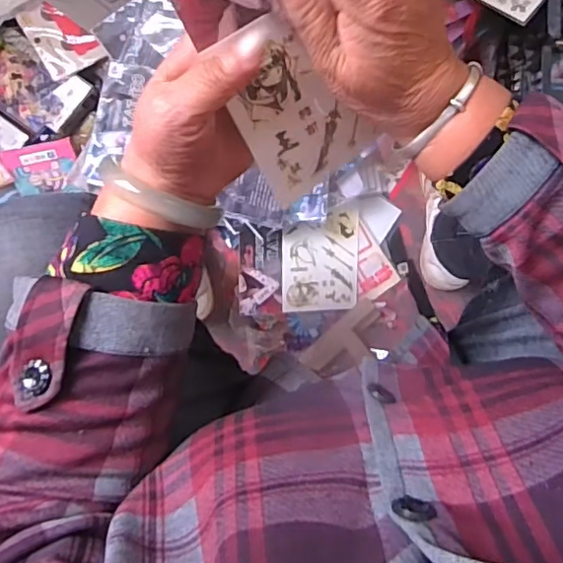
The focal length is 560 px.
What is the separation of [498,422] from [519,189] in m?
0.12

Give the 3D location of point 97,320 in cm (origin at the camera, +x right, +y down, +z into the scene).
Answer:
(-9.6, 1.8, 30.8)

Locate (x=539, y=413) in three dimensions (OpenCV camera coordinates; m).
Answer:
(0.126, 0.062, 0.279)

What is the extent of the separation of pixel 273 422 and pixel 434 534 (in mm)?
117

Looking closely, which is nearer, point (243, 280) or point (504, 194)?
point (504, 194)

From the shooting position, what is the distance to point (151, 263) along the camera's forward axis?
1.024 feet

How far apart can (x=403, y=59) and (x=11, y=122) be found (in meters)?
0.67

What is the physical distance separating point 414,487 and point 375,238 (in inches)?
22.69

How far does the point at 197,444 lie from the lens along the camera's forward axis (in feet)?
1.07

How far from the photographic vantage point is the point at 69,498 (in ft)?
1.02

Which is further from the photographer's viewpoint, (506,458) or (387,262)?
(387,262)

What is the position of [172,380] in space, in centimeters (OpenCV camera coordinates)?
(-6.4, 5.5, 35.1)

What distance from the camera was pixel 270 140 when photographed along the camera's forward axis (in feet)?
1.00

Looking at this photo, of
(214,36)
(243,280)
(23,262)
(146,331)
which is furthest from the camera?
(243,280)

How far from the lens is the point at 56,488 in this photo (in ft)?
1.04

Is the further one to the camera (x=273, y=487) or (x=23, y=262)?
(x=23, y=262)

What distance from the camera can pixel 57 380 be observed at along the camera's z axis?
0.31m

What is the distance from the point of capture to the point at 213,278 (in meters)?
0.83

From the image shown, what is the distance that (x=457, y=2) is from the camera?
65.6 centimetres

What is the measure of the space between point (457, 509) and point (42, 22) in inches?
30.37

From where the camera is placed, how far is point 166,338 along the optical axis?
1.072 feet

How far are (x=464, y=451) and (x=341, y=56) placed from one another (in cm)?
19.7

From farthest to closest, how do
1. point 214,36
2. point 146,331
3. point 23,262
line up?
1. point 23,262
2. point 146,331
3. point 214,36
